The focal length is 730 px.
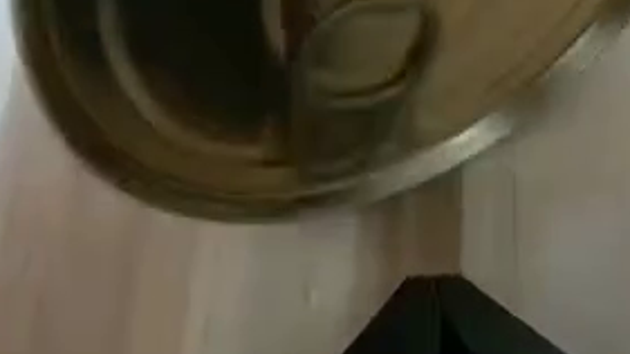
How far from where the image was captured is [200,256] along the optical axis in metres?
0.121

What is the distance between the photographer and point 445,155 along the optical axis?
11.4cm

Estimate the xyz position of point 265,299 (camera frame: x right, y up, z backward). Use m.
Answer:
(-0.008, -0.019, -0.116)

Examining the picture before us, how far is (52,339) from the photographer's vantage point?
12.1cm

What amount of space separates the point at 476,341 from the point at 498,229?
3.6cm

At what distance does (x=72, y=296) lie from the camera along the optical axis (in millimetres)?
123

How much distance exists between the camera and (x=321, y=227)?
0.119m

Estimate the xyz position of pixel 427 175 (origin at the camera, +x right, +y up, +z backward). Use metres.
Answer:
(0.018, 0.000, -0.115)

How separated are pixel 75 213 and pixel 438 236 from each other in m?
0.063

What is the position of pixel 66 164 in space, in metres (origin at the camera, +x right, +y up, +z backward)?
(-0.044, 0.002, -0.134)

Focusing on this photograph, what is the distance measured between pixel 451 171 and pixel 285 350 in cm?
3.9

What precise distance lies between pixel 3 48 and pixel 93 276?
2.15 inches

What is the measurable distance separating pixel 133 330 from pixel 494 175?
0.063 m

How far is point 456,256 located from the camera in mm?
112

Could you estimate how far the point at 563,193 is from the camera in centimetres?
11.3

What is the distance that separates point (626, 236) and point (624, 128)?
0.061 ft

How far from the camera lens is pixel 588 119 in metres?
0.117

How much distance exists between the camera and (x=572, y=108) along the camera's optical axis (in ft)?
0.388
